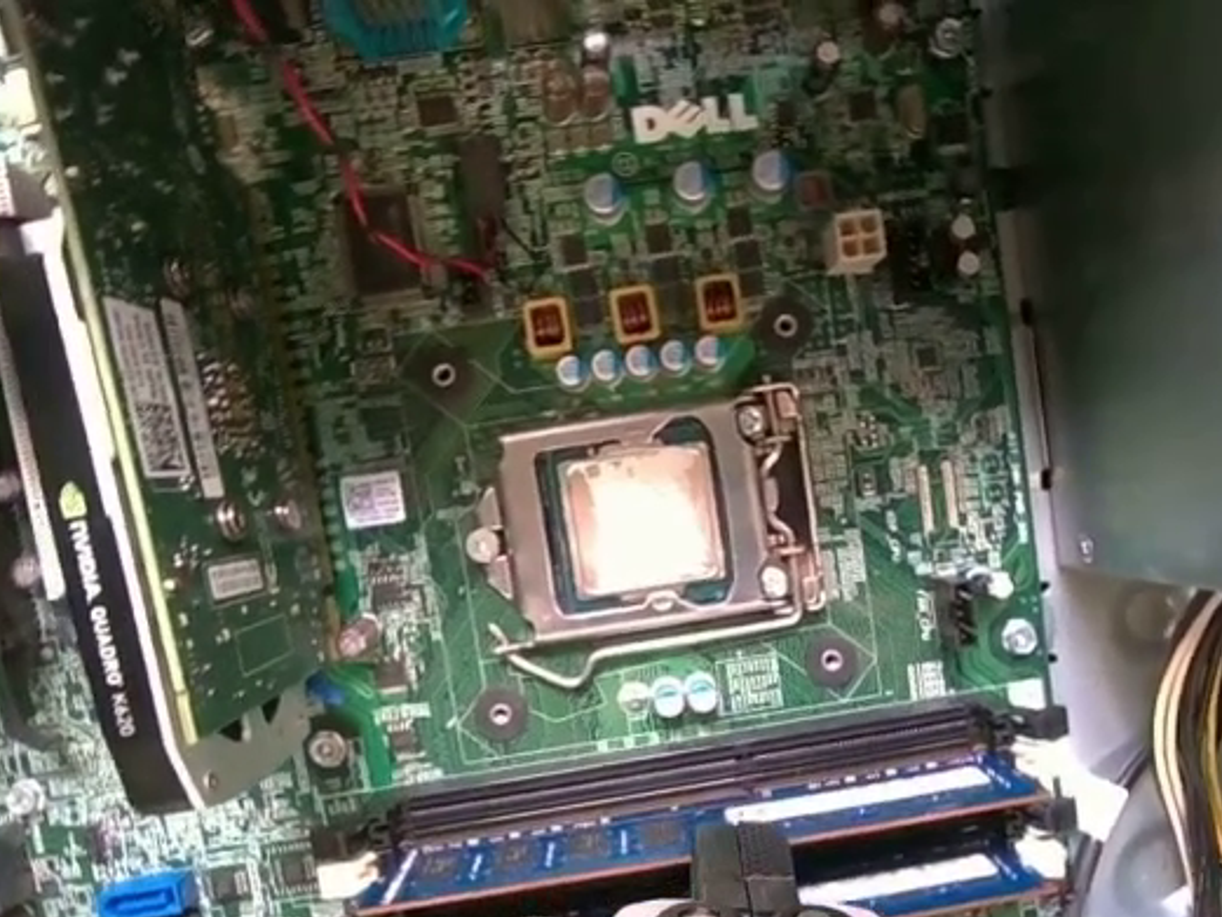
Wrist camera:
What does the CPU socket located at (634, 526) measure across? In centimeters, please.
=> 5.1
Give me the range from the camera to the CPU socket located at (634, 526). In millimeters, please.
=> 199
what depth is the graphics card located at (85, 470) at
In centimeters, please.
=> 12.9
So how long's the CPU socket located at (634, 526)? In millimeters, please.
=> 73
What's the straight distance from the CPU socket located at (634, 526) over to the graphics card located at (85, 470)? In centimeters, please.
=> 10.3
